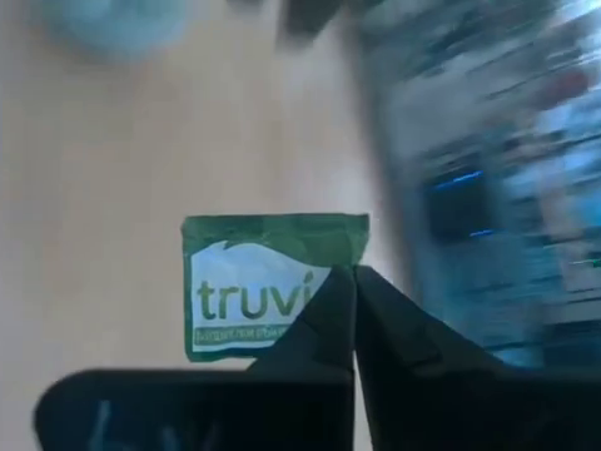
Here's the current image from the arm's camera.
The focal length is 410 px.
**Question:** Is the spot at 478,93 at less than 6.6 m from the camera? Return a boolean.
**Answer:** True

**Question:** How far off is the Truvia sachet seen at 259,301 from whoever took this picture? A rough figure will do.
**Answer:** 0.1 m

**Question:** what depth is the spot at 165,297 at
A rough figure will do.
**Answer:** 0.3 m

**Question:** Camera-to-spot at 313,238 range? A rough figure will do.
**Answer:** 0.1 m

**Question:** How much distance separates the camera from the spot at 505,274? A rough figure will do.
**Answer:** 2.7 m

**Question:** The spot at 400,83 vs the spot at 530,35, which is nearer the lens?
**Answer:** The spot at 530,35

